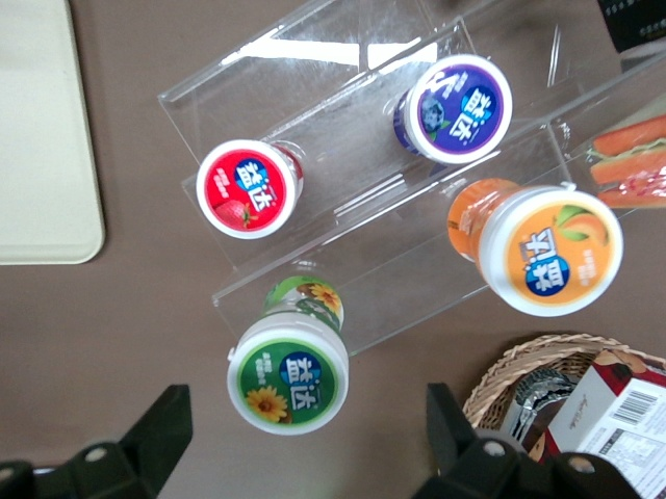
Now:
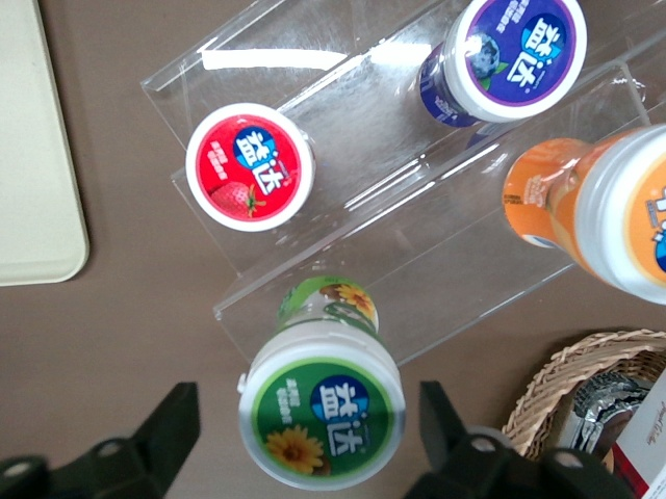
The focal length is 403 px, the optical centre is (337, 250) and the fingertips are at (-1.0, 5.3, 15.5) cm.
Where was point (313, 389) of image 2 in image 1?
[282, 360]
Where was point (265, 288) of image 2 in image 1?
[255, 282]
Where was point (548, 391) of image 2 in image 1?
[497, 382]
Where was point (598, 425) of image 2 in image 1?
[533, 412]
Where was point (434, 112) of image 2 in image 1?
[404, 144]
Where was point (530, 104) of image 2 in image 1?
[467, 153]
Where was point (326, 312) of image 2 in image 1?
[298, 305]
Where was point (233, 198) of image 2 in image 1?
[232, 212]
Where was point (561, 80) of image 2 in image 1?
[492, 136]
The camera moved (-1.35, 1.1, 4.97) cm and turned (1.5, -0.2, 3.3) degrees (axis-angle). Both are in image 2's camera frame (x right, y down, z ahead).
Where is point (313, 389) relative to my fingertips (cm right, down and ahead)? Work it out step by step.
In image 1: (282, 360)
Lens distortion: small
With the camera's turn undone = (282, 360) rotated by (-1.5, 0.2, -3.3) degrees = (290, 374)
Parallax in x = 290 − 313 = -23 px
Pixels from centre = 290 − 337 = -47 px
Depth = (focal length × move right − pixels from centre × move ahead) / parallax = (403 × (-1.35) − (-47) × 4.97) / (-23) = (-544.05 − (-233.59)) / (-23) = -310.46 / (-23) = 13.5 cm
Right of the camera = (x − centre x) × depth / focal length = (313 − 337) × 13.5 / 403 = -0.8 cm
Down from the camera = (y − centre y) × depth / focal length = (389 − 250) × 13.5 / 403 = 4.7 cm
From the fingertips = (right, down, depth) − fingertips = (-0.8, 4.7, 13.5) − (-1.0, 5.3, 15.5) = (0.2, -0.6, -2.0) cm
Between the fingers? yes
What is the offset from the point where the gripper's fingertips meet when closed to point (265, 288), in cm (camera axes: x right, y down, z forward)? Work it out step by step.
In image 1: (255, 282)
Lens distortion: small
With the camera's turn undone = (255, 282) rotated by (-1.5, 0.2, -3.3) degrees = (259, 297)
Parallax in y = 297 − 288 = 9 px, too small to triangulate
Estimated depth ≈ 21.1 cm
Right of the camera = (x − centre x) × depth / focal length = (265 − 337) × 21.1 / 403 = -3.8 cm
Down from the camera = (y − centre y) × depth / focal length = (288 − 250) × 21.1 / 403 = 2.0 cm
From the fingertips = (right, down, depth) − fingertips = (-3.8, 2.0, 21.1) − (-1.0, 5.3, 15.5) = (-2.8, -3.3, 5.6) cm
Between the fingers? no
